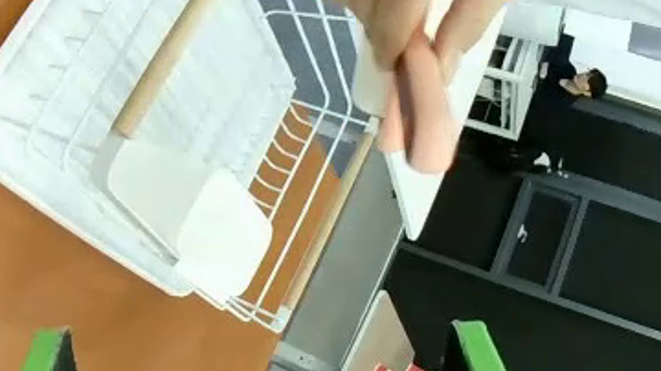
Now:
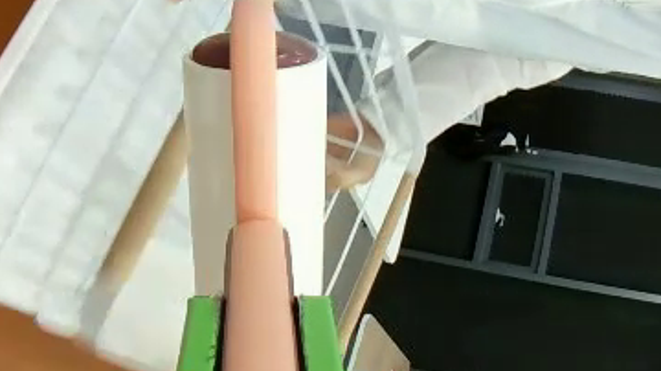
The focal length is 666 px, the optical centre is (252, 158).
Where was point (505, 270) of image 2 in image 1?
[520, 286]
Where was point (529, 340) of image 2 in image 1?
[532, 357]
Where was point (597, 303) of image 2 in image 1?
[603, 332]
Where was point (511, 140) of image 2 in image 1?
[545, 160]
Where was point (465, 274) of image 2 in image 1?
[481, 283]
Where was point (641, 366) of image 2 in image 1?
out of view
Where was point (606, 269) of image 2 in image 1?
[617, 299]
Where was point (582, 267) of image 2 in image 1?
[595, 294]
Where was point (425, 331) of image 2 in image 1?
[433, 332]
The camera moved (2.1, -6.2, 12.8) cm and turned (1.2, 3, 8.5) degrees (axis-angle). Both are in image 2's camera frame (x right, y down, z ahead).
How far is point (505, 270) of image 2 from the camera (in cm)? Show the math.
Match in image 1: (520, 286)
Lens distortion: too large to triangulate
Depth ≈ 452.3 cm
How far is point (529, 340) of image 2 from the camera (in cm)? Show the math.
Match in image 1: (532, 357)
Lens distortion: too large to triangulate
Depth ≈ 429.1 cm
